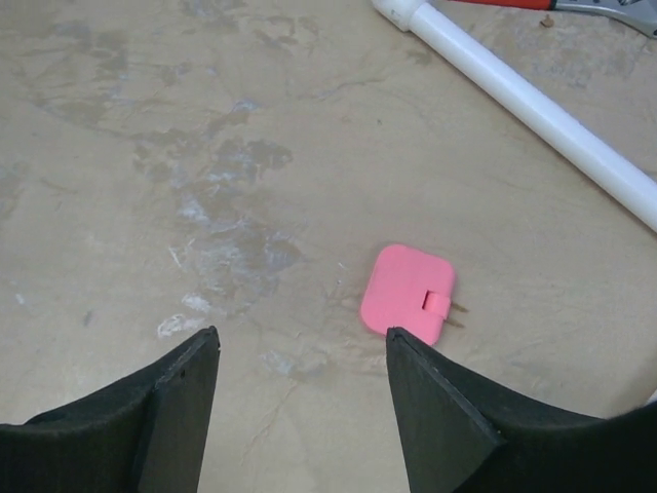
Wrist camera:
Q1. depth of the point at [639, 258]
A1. Roughly 13.5 in.

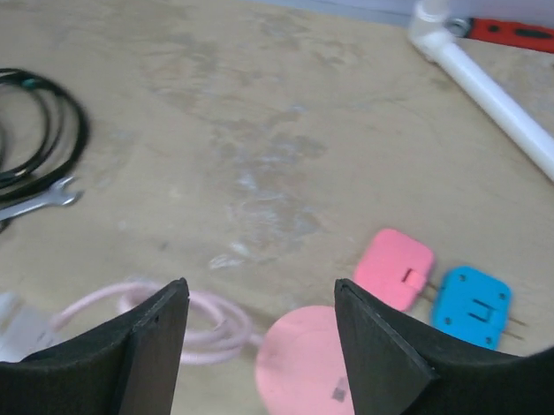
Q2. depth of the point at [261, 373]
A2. Roughly 11.9 in.

